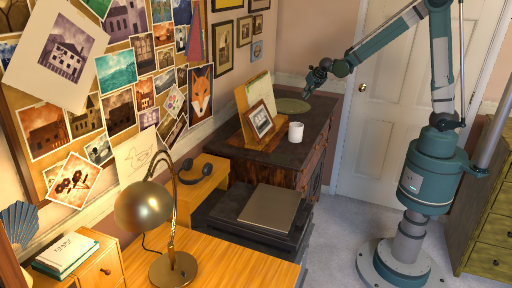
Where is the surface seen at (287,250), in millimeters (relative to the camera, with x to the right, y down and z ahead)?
(132, 447, 1380)

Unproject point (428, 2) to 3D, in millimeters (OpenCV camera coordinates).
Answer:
(782, -642, 1492)

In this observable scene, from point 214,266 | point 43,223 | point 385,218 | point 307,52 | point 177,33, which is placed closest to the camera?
point 43,223

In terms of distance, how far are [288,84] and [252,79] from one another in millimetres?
956

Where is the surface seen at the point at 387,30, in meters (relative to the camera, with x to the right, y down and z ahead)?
(0.671, -0.579, 1.678)

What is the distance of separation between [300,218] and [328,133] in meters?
1.245

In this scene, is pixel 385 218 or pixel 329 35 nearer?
pixel 329 35

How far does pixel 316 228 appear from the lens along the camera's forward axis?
2.579 metres

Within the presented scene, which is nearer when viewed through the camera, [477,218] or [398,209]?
[477,218]

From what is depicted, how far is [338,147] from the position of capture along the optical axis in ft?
9.082

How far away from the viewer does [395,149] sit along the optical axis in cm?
260.7

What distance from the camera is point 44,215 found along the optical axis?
3.206ft

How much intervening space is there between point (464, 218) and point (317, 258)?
3.340ft

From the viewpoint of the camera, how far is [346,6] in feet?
7.544

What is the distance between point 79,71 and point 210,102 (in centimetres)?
82.5

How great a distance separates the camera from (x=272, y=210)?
1454 millimetres

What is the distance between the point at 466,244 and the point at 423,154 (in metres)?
0.823

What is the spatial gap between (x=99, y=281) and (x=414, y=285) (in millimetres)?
1866

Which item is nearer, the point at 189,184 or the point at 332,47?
the point at 189,184

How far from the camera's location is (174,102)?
1.437 metres

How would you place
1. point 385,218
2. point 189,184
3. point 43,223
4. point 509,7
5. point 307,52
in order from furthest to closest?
point 385,218, point 307,52, point 509,7, point 189,184, point 43,223

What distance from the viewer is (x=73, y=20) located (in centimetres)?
91.2

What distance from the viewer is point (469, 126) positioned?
91.37 inches
